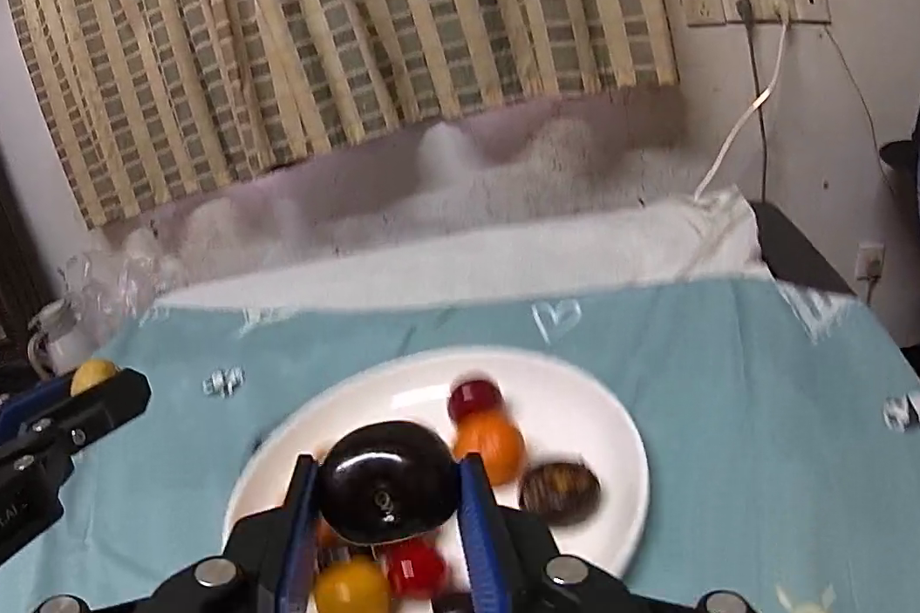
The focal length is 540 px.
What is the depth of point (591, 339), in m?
0.407
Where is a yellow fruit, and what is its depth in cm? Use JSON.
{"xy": [97, 369], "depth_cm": 19.1}
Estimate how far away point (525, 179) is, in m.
1.057
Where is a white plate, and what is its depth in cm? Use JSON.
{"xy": [562, 409], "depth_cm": 33.6}
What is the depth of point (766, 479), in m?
0.235
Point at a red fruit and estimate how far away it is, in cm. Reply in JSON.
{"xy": [470, 397], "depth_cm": 35.0}
